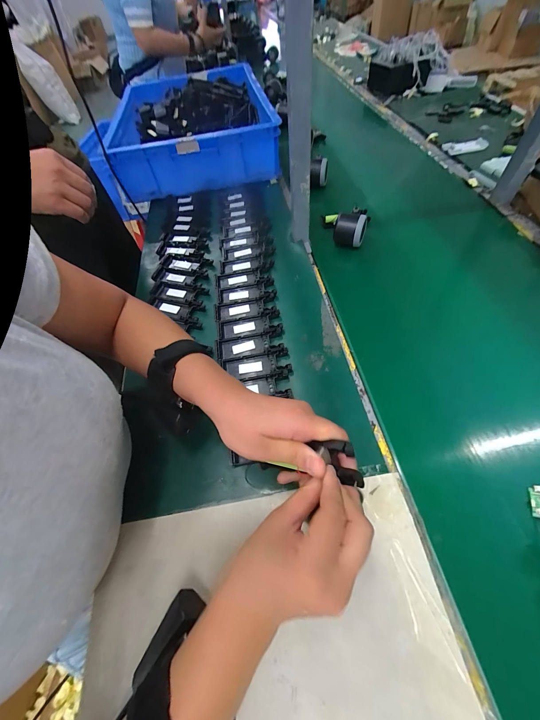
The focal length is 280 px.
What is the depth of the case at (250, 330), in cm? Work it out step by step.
Endpoints: (218, 331), (282, 325)
Real span ≈ 10.4 cm
Apparent span = √((282 - 218)² + (331 - 325)²) = 64 px
Depth = focal length · real span / apparent span = 280 · 10.4 / 64 = 45.5 cm
